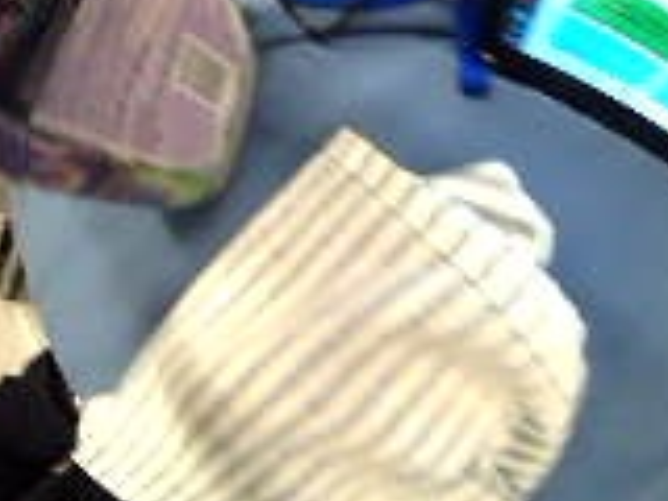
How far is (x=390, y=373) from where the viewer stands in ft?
0.354

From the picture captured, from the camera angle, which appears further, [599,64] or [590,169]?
[590,169]

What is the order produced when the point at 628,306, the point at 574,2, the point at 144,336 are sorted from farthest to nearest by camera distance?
the point at 144,336 > the point at 628,306 > the point at 574,2

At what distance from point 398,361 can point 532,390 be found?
0.154 feet

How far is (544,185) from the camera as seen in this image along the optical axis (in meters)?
0.109

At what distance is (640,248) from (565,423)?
7.9cm

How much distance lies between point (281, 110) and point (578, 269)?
147 millimetres

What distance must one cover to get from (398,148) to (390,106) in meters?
0.020

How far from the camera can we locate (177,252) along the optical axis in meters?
0.141

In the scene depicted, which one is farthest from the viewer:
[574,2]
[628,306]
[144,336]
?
[144,336]

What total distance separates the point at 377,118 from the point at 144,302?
13.8 centimetres

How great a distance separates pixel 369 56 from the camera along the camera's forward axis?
0.128 m

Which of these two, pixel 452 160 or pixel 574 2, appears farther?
pixel 452 160

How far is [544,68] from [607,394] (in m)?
0.142

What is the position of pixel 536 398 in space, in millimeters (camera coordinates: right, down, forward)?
(66, 54, 91)

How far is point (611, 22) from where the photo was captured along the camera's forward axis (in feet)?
0.182

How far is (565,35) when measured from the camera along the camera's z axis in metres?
0.073

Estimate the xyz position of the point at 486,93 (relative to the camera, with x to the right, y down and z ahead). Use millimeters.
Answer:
(66, -66, 115)

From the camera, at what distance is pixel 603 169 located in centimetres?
10.1

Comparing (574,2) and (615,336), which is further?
(615,336)

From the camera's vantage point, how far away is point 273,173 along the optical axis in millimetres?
134

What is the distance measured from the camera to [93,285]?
0.146 m

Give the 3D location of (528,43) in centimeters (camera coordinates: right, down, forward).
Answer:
(7.4, -7.6, 8.8)
